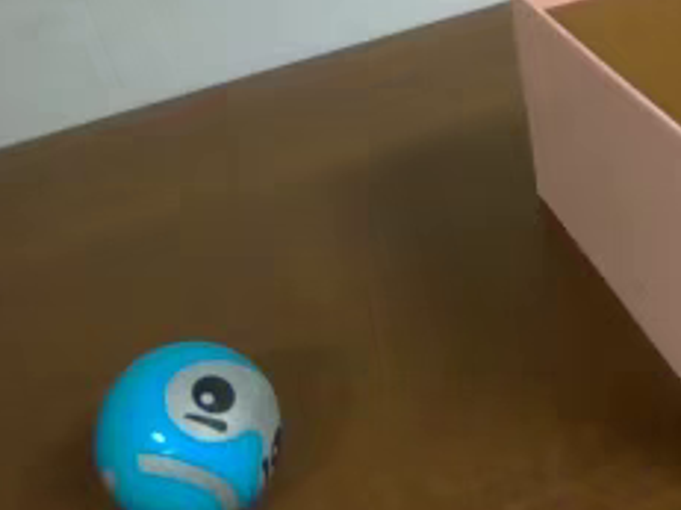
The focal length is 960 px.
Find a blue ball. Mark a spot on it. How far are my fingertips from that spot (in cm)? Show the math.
Where the fingertips would meet: at (362, 489), depth ≈ 9.5 cm
Blue ball: at (187, 437), depth ≈ 28.5 cm
Ahead = object depth - fingertip depth = 28.5 - 9.5 = 19.0 cm
Right of the fingertips ≈ -5.4 cm
Down from the fingertips ≈ 5.2 cm
Straight-line distance = √(ahead² + right² + down²) = √(19.0² + (-5.4)² + 5.2²) = 20.4 cm
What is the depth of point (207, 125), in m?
0.579
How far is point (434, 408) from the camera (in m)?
0.343
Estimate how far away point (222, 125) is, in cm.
57.5
